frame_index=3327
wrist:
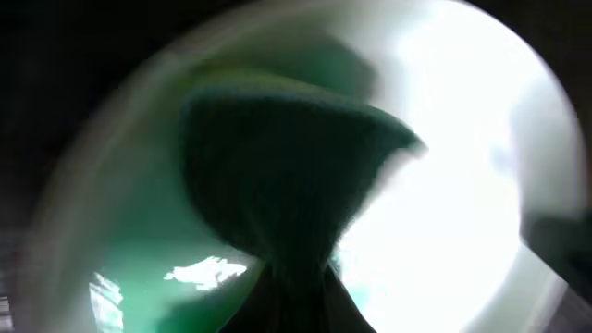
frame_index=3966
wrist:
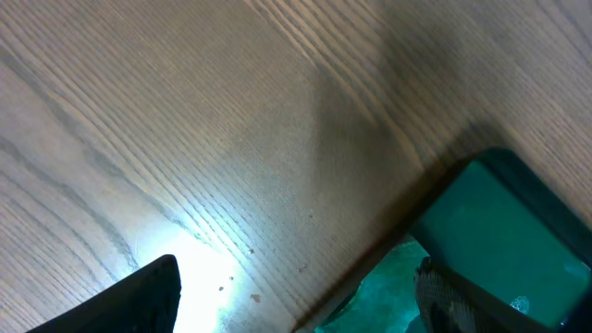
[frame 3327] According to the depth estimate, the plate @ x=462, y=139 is 0.114 m from the camera.
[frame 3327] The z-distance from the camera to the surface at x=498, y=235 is 0.139 m.
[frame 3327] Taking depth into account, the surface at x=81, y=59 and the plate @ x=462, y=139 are 0.125 m apart.
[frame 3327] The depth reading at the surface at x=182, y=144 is 0.084 m.
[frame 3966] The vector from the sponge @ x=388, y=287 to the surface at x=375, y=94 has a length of 0.170 m.
